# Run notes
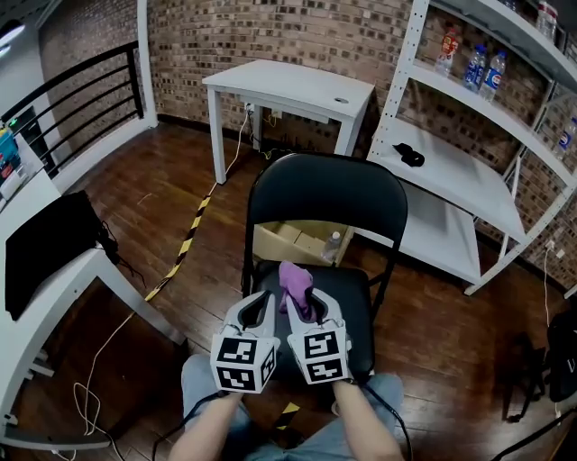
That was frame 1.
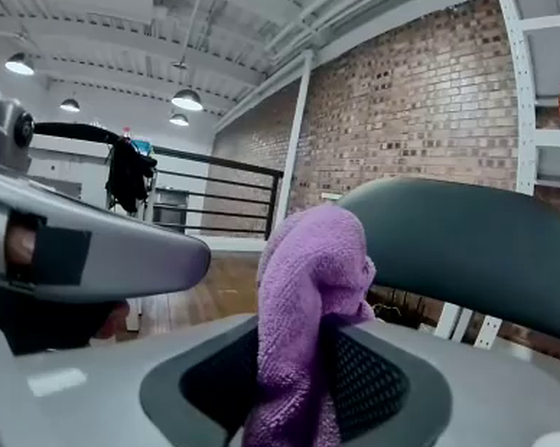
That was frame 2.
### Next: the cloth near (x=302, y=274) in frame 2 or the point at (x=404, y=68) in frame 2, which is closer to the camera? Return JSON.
{"value": "cloth near (x=302, y=274) in frame 2"}

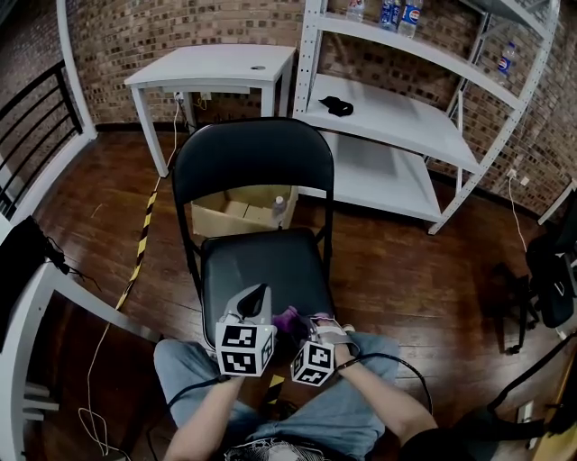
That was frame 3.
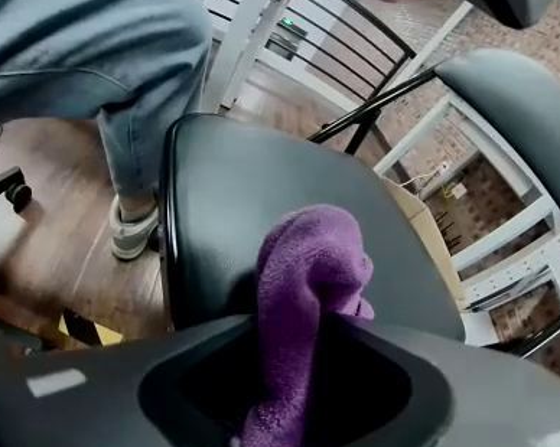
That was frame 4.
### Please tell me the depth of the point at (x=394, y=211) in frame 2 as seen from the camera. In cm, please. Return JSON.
{"value_cm": 29.1}

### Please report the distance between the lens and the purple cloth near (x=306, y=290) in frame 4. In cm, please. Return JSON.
{"value_cm": 8.5}

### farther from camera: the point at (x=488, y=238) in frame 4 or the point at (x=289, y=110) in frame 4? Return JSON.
{"value": "point at (x=289, y=110) in frame 4"}

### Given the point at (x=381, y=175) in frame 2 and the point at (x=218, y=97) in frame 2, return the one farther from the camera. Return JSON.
{"value": "point at (x=218, y=97) in frame 2"}

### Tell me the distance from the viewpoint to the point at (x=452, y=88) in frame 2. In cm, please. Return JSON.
{"value_cm": 100.6}

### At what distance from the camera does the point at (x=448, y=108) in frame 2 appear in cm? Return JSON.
{"value_cm": 105.0}

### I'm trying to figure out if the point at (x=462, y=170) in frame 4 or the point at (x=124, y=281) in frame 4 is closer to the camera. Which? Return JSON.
{"value": "point at (x=124, y=281) in frame 4"}

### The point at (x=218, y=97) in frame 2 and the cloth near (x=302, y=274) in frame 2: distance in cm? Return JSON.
{"value_cm": 573.0}

